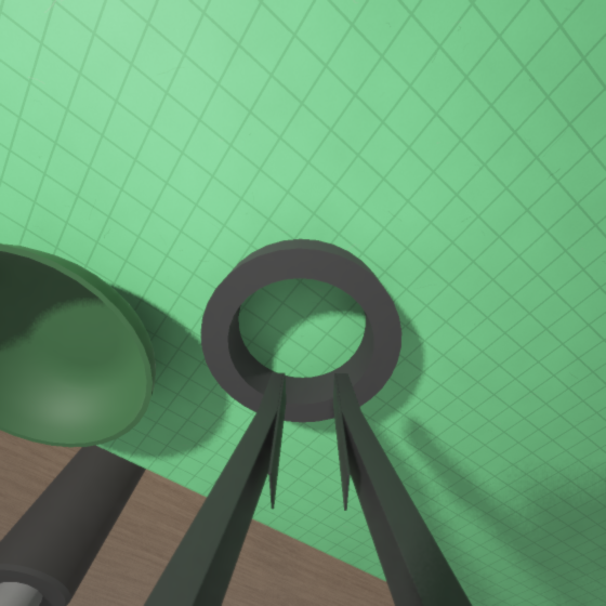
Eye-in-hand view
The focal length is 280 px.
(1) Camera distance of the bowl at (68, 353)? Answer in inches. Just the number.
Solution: 6.8
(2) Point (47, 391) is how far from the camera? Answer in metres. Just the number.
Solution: 0.173
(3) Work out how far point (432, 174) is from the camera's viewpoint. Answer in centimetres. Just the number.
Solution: 13.2
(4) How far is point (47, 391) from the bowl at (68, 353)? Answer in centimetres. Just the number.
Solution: 2.8
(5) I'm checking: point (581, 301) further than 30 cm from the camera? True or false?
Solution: False.
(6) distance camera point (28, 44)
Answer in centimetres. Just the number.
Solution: 11.6
